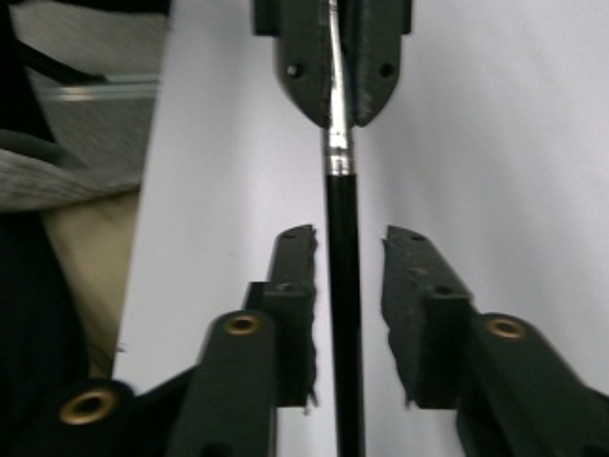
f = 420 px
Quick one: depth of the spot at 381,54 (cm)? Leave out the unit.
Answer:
6.7
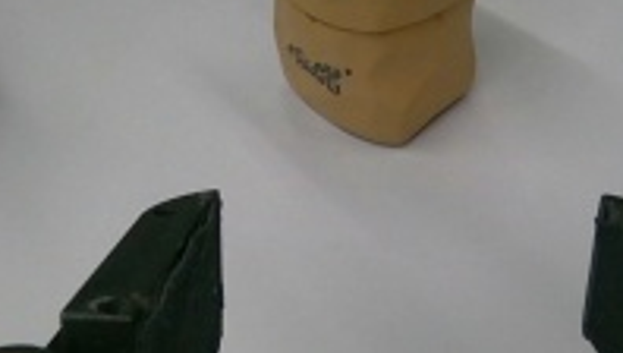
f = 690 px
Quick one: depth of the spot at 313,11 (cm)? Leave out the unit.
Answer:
24.9
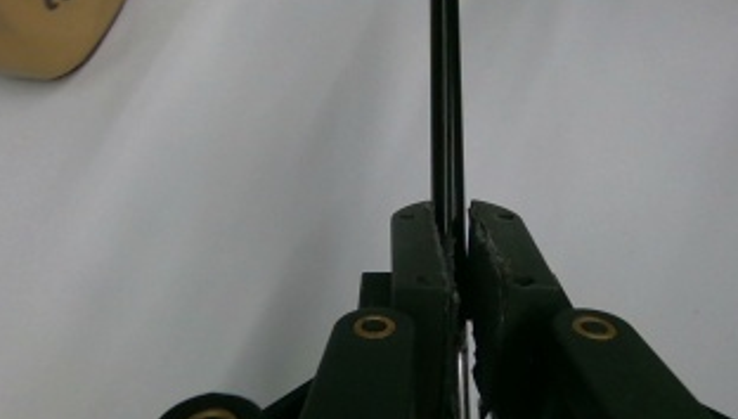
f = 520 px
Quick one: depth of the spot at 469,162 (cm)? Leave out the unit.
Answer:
20.4
